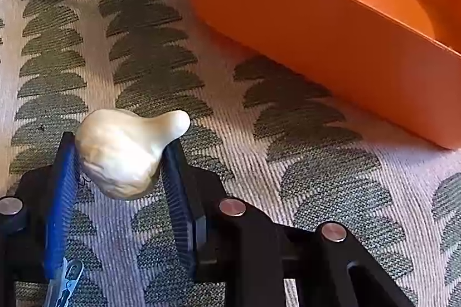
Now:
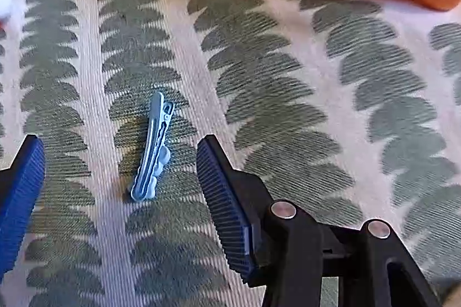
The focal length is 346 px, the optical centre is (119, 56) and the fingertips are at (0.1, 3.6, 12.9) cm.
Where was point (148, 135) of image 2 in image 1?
[46, 301]
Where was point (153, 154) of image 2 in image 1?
out of view
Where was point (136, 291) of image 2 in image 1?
out of view
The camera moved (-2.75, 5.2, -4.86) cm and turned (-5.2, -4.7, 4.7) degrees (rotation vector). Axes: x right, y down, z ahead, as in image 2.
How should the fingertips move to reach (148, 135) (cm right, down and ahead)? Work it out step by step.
Match in image 1: (46, 301)
Lens distortion: too large to triangulate
Estimated depth ~ 17.5 cm
Right of the camera = (x - centre x) * depth / focal length = (148 - 119) * 17.5 / 346 = 1.5 cm
Down from the camera = (y - centre y) * depth / focal length = (135 - 56) * 17.5 / 346 = 4.0 cm
Offset = (right, down, depth) - fingertips = (1.5, 4.0, 17.5) - (0.1, 3.6, 12.9) = (1.4, 0.4, 4.6) cm
Would closing now pinch that exact spot? no
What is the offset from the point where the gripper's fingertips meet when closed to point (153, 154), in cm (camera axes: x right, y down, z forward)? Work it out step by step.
Match in image 1: out of view, so can't triangulate
Estimated depth ~ 16.9 cm
Right of the camera = (x - centre x) * depth / focal length = (153 - 119) * 16.9 / 346 = 1.7 cm
Down from the camera = (y - centre y) * depth / focal length = (154 - 56) * 16.9 / 346 = 4.8 cm
Offset = (right, down, depth) - fingertips = (1.7, 4.8, 16.9) - (0.1, 3.6, 12.9) = (1.6, 1.2, 4.0) cm
Would closing now pinch that exact spot? no
